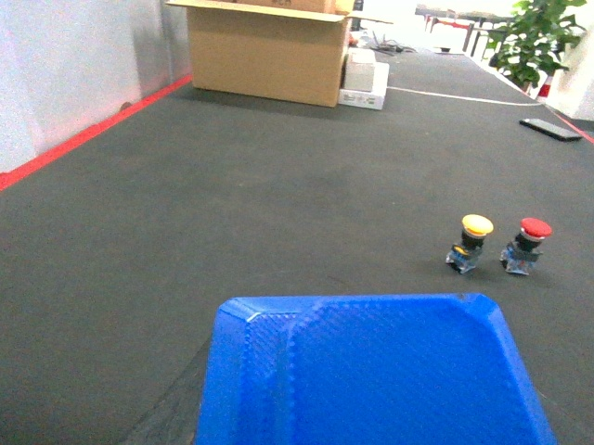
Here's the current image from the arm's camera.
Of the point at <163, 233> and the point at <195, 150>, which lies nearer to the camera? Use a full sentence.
Of the point at <163, 233> and the point at <195, 150>, nearest the camera position is the point at <163, 233>.
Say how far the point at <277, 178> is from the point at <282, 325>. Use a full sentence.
The distance of the point at <277, 178> from the point at <282, 325> is about 67.0cm.
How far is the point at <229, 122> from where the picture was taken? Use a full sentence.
The picture puts the point at <229, 122> at a depth of 96.7cm.
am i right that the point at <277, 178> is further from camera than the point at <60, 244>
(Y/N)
Y.
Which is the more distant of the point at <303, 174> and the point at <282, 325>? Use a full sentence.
Out of the point at <303, 174> and the point at <282, 325>, the one further from the camera is the point at <303, 174>.
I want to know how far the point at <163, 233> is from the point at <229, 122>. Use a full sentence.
In the real scene, the point at <163, 233> and the point at <229, 122> are separated by 49.7cm, point to point.
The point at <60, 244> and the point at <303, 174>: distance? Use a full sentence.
As the crow flies, the point at <60, 244> to the point at <303, 174> is 43.3cm.
